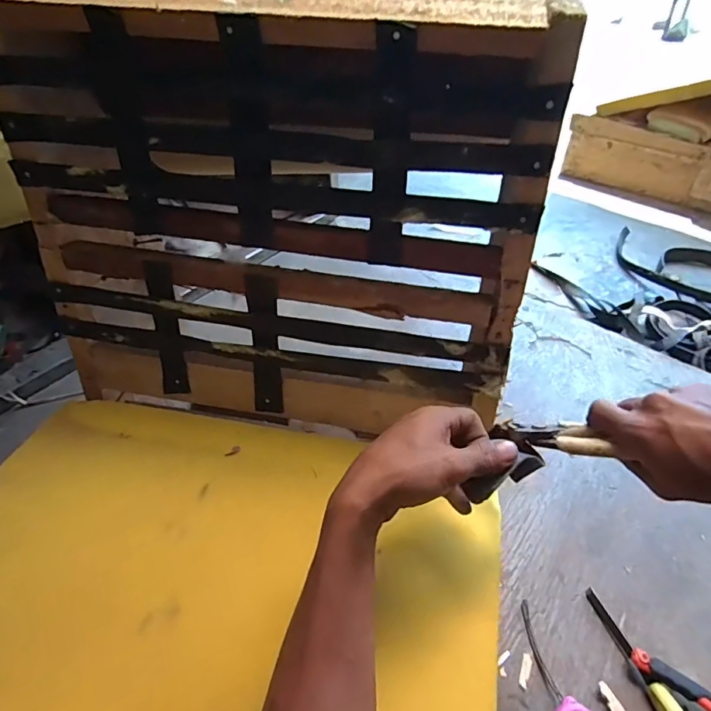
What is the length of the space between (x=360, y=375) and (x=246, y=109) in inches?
10.59

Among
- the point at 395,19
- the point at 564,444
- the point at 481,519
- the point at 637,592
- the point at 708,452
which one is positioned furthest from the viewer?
the point at 637,592

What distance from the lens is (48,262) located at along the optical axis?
0.517 meters

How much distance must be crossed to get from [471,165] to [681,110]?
67.98 inches

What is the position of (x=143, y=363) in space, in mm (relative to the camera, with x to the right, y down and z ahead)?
(-246, 10, 559)

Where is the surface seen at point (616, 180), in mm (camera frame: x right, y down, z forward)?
(1006, -672, 1838)

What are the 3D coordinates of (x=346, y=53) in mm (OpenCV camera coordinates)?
(-7, -233, 374)

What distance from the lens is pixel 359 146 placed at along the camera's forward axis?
410 mm

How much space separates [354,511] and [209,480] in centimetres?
22.6

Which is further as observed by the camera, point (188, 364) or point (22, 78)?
point (188, 364)

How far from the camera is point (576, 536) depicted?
0.724 meters

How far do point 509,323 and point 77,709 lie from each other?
1.506 ft

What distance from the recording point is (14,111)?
1.453 ft

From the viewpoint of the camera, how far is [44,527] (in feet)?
1.421

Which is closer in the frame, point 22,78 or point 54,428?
point 22,78

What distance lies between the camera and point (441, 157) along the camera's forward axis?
0.396m

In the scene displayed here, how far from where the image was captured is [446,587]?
40.0 cm

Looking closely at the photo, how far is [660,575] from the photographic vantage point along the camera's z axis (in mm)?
683

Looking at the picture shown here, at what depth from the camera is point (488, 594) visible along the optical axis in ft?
1.297

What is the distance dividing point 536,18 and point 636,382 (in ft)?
2.561

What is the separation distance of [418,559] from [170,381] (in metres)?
0.345

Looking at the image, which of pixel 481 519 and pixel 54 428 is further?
pixel 54 428

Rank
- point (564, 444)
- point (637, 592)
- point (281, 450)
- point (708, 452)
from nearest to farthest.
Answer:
point (708, 452), point (564, 444), point (281, 450), point (637, 592)
